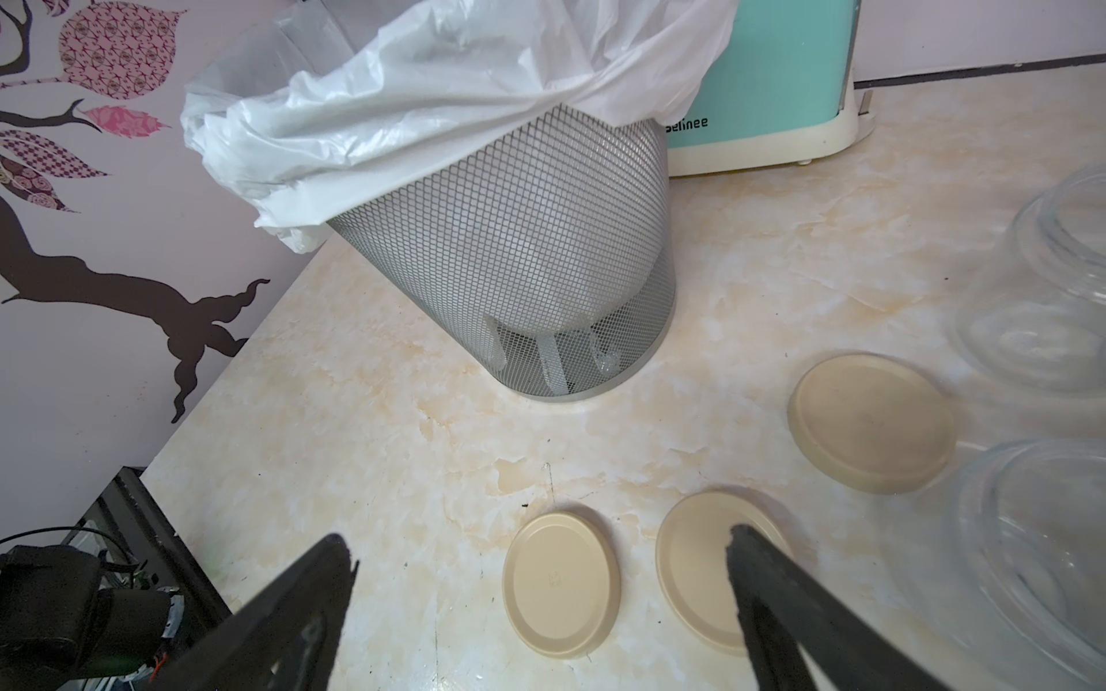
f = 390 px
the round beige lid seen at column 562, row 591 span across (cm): 9
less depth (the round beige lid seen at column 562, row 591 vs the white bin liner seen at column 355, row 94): white bin liner
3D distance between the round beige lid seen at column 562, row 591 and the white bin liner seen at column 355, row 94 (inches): 12
